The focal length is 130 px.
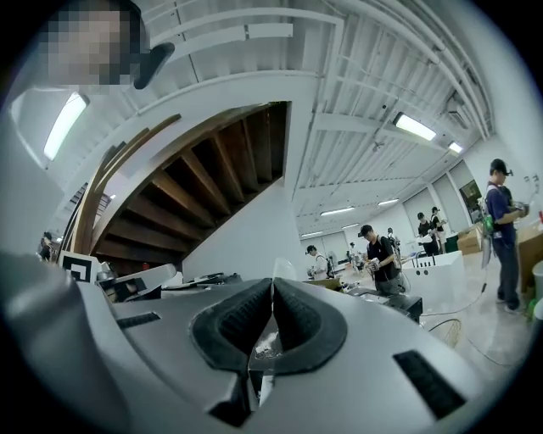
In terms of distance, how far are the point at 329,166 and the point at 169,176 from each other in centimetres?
244.1

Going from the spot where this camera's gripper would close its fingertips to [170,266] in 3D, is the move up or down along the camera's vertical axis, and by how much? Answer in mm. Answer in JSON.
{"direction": "down", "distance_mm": 37}

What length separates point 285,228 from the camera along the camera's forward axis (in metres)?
2.005

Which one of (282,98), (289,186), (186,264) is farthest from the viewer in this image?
(289,186)

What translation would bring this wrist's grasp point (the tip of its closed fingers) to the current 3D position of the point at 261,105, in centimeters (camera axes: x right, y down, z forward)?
(-9.6, -98.3, 76.3)

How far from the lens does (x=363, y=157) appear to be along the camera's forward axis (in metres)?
1.992

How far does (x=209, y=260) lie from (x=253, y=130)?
5.854ft

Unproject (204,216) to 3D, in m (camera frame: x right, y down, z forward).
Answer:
(-0.864, -0.002, 1.487)

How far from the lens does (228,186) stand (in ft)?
4.850

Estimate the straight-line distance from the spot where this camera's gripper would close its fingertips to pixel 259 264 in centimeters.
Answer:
181.4

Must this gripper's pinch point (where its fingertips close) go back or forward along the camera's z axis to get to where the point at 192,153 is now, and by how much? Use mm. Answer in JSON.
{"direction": "forward", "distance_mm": 765}

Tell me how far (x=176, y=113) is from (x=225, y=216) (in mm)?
1418

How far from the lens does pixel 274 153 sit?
5.571 ft

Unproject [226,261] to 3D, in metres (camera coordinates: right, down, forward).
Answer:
(-0.696, 0.650, 1.741)

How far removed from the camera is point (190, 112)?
2.585 ft

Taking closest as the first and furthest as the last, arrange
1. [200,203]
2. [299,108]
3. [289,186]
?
[299,108] < [200,203] < [289,186]

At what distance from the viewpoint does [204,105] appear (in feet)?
2.538

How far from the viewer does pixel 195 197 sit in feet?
4.182

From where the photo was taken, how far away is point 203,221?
1515 millimetres

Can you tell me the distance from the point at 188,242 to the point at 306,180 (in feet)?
7.950

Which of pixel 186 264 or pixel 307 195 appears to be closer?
pixel 186 264

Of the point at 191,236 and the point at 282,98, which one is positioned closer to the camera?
the point at 282,98

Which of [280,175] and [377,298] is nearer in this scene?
[377,298]

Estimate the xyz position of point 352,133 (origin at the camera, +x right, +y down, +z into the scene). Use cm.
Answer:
(117.3, -125.0, 154.6)

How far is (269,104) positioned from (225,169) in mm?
728

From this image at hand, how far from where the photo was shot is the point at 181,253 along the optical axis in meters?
1.666

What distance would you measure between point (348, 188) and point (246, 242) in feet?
9.453
